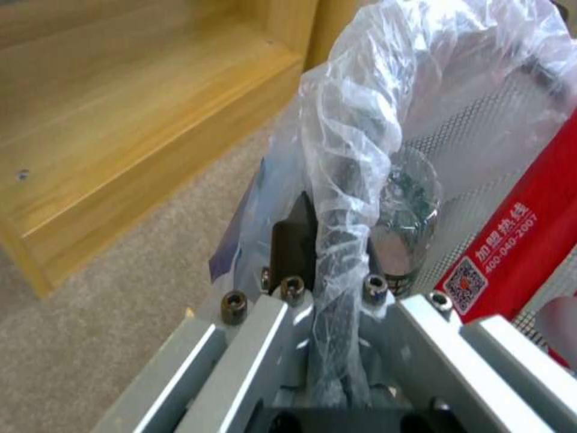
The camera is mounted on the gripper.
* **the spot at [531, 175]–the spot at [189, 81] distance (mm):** 499
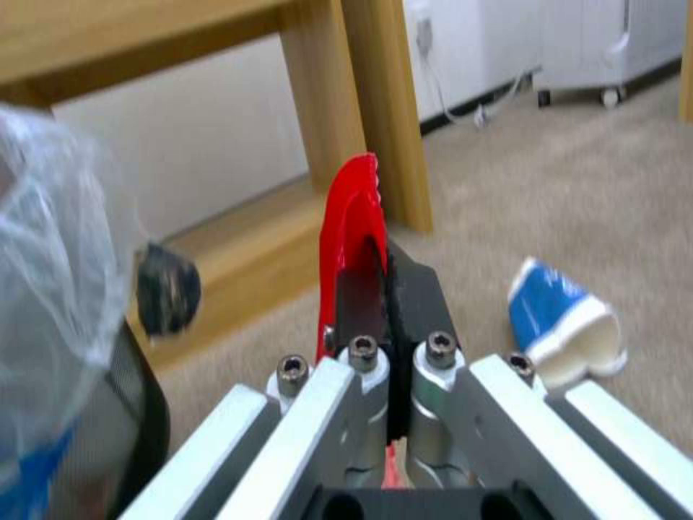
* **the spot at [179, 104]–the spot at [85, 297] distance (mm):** 990
